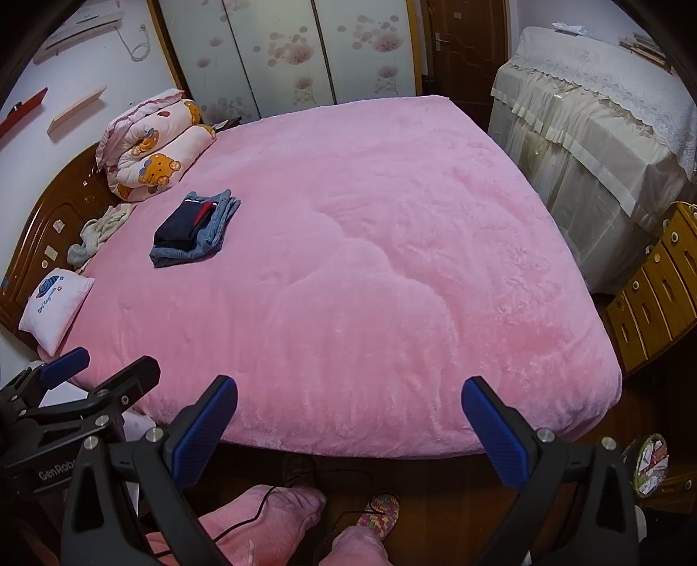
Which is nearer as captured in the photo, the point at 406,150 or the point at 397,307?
the point at 397,307

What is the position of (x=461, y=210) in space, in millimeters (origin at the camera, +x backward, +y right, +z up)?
(-585, 274, 217)

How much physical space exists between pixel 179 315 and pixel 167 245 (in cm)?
26.0

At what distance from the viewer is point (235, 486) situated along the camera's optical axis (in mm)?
776

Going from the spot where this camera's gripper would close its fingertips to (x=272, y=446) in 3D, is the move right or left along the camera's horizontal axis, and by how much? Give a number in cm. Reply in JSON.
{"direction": "left", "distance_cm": 13.6}

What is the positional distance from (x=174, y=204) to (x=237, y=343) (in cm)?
85.5

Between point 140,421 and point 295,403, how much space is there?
37.5 centimetres

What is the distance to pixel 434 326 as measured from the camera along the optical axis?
438 millimetres

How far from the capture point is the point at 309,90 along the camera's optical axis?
169.9cm

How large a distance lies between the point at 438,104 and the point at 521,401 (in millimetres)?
1429

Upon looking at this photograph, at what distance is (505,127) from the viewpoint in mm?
1300

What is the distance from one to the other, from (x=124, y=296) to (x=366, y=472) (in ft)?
3.21

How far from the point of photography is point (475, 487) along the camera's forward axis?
2.120ft

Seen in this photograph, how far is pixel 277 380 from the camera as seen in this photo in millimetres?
431

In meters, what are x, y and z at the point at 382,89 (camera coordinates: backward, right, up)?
(-1.665, 0.274, 1.710)

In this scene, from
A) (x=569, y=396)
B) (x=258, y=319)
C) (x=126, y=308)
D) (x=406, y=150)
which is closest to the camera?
(x=569, y=396)

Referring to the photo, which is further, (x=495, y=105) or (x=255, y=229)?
(x=495, y=105)

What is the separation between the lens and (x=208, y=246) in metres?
0.64

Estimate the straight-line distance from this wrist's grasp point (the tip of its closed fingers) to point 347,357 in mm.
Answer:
313

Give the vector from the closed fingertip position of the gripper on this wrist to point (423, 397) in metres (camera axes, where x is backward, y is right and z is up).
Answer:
(-0.253, 0.114, -0.115)

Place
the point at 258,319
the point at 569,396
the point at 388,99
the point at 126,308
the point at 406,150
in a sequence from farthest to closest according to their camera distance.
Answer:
the point at 388,99, the point at 406,150, the point at 126,308, the point at 258,319, the point at 569,396

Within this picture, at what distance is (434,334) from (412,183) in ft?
1.51

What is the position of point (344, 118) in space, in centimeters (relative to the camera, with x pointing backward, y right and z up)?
(-111.0, -2.1, 90.1)

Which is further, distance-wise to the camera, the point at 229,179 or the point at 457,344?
the point at 229,179

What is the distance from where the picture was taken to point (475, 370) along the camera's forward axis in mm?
383

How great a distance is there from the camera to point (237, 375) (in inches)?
17.57

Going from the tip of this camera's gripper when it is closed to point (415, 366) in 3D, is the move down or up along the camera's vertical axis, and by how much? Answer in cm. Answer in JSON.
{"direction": "down", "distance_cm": 7.1}
